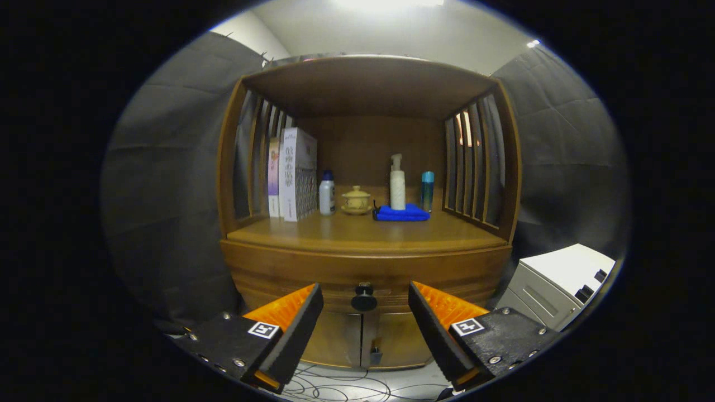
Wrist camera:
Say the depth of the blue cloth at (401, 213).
In camera coordinates, the blue cloth at (401, 213) has a depth of 0.440m.

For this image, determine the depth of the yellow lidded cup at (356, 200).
The estimated depth of the yellow lidded cup at (356, 200) from the camera is 0.479m.

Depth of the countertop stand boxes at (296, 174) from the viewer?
In this image, the depth of the countertop stand boxes at (296, 174) is roughly 0.394m.

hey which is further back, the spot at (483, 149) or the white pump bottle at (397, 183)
Of the pair the spot at (483, 149) and the white pump bottle at (397, 183), the one farther out is the white pump bottle at (397, 183).

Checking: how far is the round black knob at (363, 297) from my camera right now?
The round black knob at (363, 297) appears at a camera distance of 0.220m.

